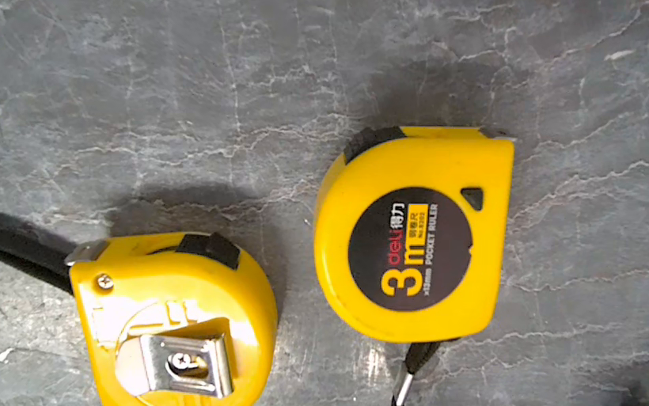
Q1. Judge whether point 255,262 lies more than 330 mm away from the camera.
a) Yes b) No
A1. b

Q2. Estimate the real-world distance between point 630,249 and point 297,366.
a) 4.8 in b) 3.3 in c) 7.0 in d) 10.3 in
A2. a

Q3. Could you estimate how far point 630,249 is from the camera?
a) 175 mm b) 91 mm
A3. a

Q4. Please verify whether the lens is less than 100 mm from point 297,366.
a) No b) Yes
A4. a

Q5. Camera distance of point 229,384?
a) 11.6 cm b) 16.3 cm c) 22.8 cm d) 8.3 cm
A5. b

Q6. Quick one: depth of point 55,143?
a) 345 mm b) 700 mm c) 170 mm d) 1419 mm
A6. c

